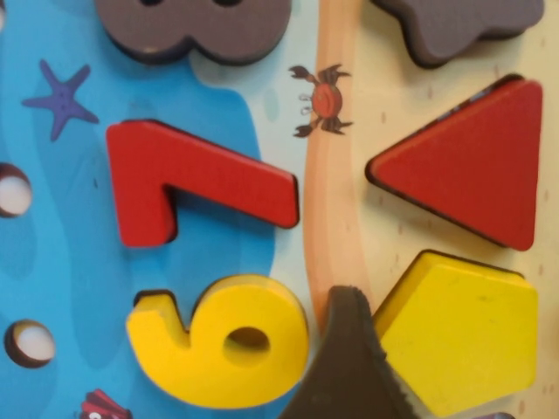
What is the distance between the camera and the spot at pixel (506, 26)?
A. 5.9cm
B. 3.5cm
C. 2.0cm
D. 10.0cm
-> D. 10.0cm
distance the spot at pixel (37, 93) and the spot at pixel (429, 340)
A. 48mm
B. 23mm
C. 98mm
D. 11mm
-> C. 98mm
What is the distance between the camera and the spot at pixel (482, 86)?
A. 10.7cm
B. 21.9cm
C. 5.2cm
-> A. 10.7cm
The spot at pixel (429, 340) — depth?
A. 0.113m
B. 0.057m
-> A. 0.113m
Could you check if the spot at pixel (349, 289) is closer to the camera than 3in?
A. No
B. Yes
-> A. No
